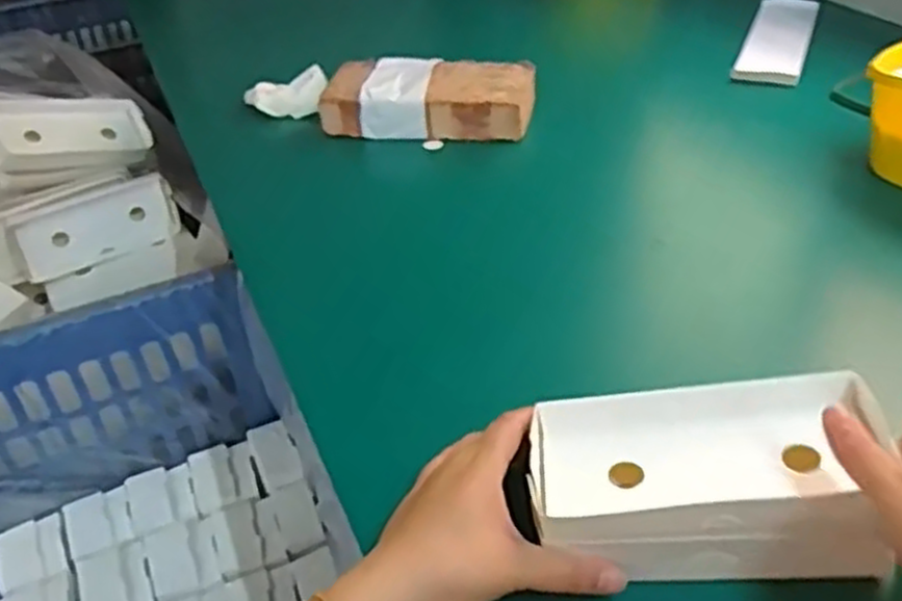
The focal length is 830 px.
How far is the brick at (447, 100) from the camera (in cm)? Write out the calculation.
Edges: (319, 99), (534, 101)
Real span ≈ 24.3 cm
Apparent span = √((534 − 319)² + (101 − 99)²) = 215 px
Depth = focal length × real span / apparent span = 830 × 24.3 / 215 = 93.8 cm
